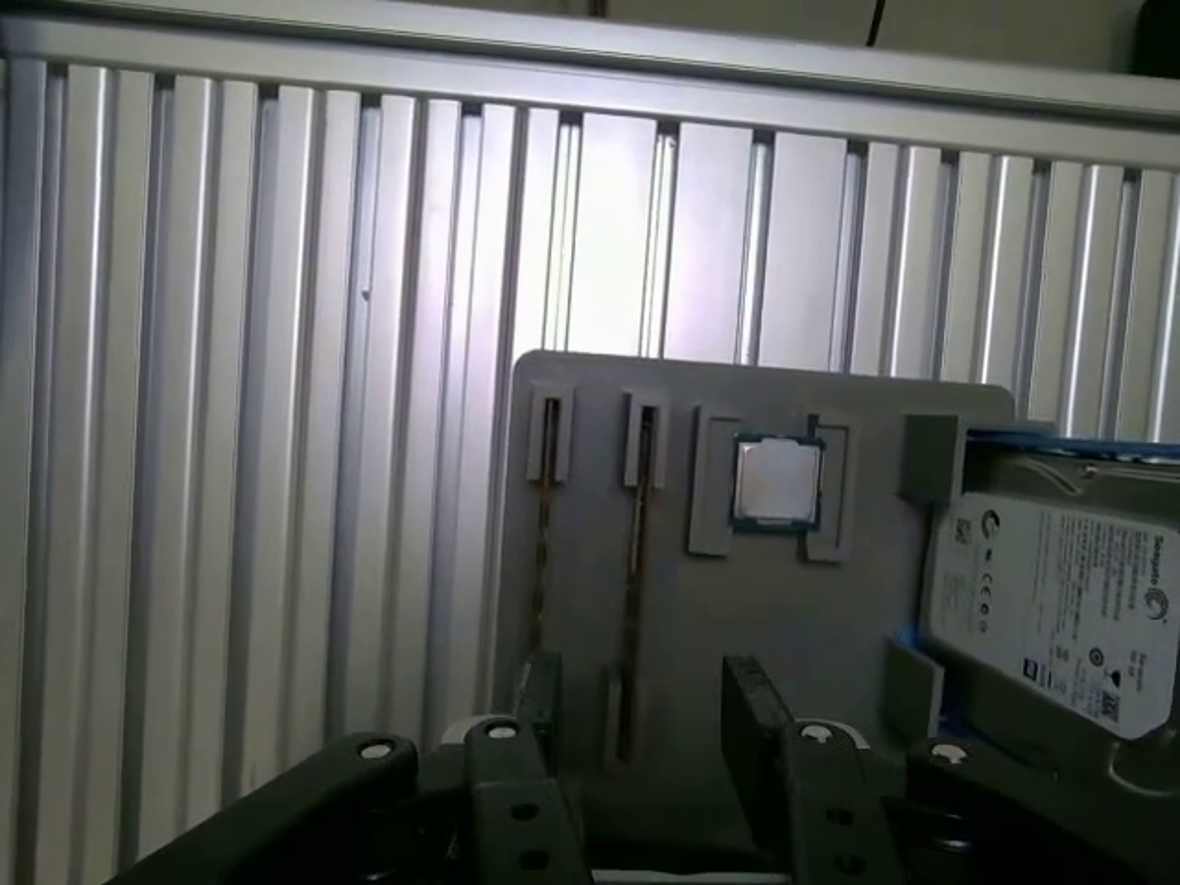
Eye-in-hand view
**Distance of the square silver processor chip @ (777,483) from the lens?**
28.3 cm

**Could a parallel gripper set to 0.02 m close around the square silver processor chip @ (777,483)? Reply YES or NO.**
NO

